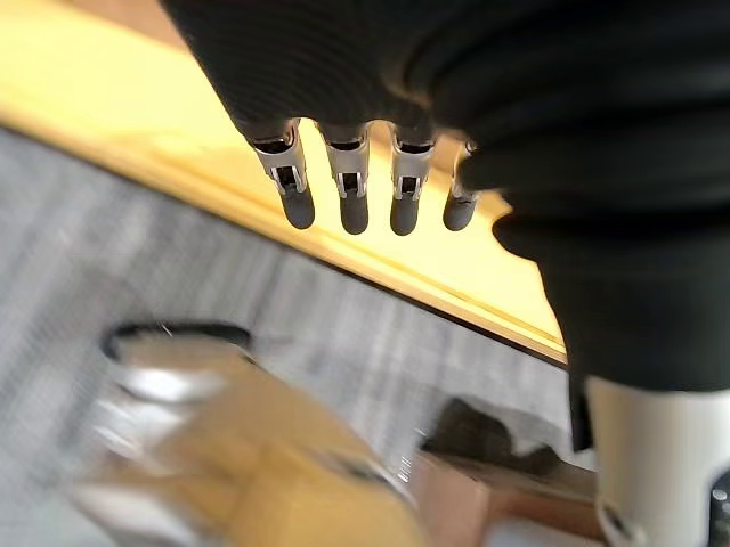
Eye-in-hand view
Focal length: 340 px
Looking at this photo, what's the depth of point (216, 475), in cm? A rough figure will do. Approximately 17cm
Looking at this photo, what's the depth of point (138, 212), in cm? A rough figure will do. Approximately 50cm
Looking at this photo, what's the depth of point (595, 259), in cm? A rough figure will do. Approximately 7cm
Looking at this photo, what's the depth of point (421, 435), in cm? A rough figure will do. Approximately 62cm
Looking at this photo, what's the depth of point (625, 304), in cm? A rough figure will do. Approximately 8cm
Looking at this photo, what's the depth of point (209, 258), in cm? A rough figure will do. Approximately 53cm
